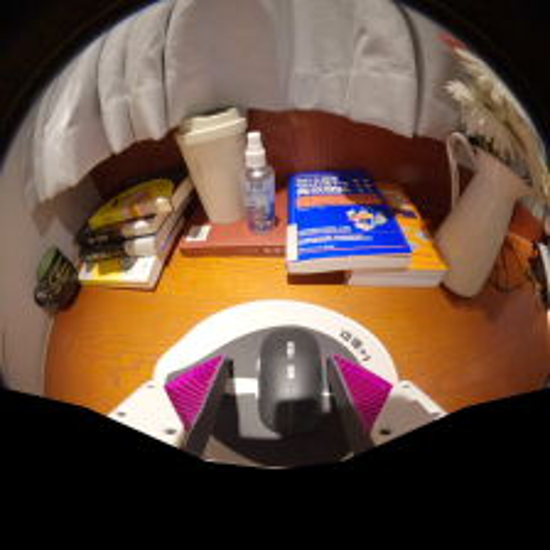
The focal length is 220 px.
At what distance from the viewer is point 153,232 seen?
0.258 m

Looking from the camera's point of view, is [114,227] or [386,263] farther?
[114,227]

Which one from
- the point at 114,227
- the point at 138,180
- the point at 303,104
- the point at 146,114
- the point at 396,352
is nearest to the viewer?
the point at 146,114

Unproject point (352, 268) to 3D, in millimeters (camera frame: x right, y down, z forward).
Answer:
(86, -6, 230)

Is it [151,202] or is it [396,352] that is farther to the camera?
[151,202]

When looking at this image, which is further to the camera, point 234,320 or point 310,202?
point 310,202

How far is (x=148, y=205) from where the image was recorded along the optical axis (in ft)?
0.817

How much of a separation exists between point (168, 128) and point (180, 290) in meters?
0.207

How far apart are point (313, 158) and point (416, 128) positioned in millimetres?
194

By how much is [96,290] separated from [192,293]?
208mm

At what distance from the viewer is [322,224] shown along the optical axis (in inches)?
10.20

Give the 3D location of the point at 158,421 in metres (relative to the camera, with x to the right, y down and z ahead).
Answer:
(-0.051, 0.064, 0.065)

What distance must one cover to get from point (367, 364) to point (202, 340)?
18.2 cm

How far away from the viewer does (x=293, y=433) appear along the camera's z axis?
14.4 centimetres

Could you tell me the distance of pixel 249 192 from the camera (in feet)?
0.786

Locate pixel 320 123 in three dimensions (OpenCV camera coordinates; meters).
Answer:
(0.073, -0.246, 0.282)

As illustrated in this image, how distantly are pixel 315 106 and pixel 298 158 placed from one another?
0.108 m

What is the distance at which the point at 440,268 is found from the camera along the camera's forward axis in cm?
22.2

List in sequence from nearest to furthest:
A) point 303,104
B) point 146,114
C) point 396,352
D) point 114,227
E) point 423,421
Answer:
point 423,421, point 146,114, point 396,352, point 303,104, point 114,227

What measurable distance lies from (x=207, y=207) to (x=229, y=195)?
42 millimetres

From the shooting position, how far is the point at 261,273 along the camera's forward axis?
28.2cm

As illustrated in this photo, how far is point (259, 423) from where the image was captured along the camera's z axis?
0.550 ft

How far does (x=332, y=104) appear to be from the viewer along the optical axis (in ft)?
0.717
